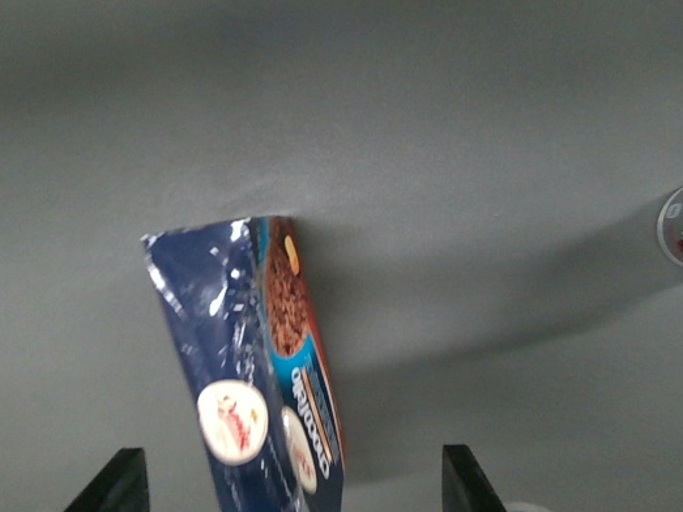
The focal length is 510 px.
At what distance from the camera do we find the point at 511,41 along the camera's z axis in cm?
31.8

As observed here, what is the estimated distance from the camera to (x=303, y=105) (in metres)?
0.33

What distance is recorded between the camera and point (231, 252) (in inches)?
7.12

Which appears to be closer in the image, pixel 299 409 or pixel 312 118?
pixel 299 409

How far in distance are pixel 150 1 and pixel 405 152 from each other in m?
0.19

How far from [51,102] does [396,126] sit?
0.23m

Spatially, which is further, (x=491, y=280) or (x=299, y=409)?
(x=491, y=280)

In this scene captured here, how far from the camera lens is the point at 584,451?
0.34 m

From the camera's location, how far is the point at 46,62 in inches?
13.04

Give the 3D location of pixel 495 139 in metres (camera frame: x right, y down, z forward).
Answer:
(0.096, -0.072, 0.322)

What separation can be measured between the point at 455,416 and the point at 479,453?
0.03m

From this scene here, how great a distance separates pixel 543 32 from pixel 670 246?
15.1 cm

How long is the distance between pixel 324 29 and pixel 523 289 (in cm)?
20.6

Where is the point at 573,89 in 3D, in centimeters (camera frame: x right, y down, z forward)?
(14.2, -10.1, 31.8)

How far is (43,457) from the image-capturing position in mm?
357

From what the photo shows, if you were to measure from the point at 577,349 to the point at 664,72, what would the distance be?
0.578 ft

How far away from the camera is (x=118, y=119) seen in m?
0.33

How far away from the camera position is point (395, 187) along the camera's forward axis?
1.071 feet

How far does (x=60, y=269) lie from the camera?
343 mm

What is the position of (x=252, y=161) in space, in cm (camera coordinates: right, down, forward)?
(-5.8, -6.1, 33.0)

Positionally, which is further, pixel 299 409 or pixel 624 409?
pixel 624 409
